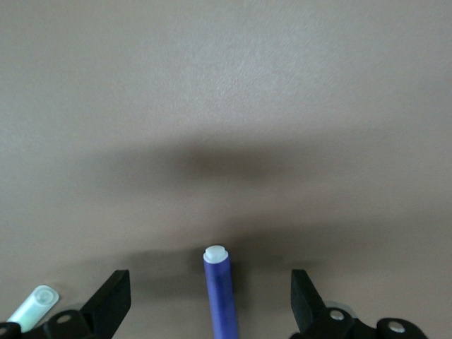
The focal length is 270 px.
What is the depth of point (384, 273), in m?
0.170
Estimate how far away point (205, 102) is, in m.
0.153
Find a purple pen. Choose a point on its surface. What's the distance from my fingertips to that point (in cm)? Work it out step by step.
Where the fingertips would meet: pixel (211, 276), depth ≈ 16.4 cm
Purple pen: pixel (217, 264), depth ≈ 16.2 cm
Ahead = object depth − fingertip depth = 16.2 − 16.4 = -0.2 cm
Right of the fingertips ≈ 0.4 cm
Down from the fingertips ≈ -0.8 cm
Distance = √(ahead² + right² + down²) = √((-0.2)² + 0.4² + (-0.8)²) = 0.9 cm
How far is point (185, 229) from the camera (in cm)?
16.9
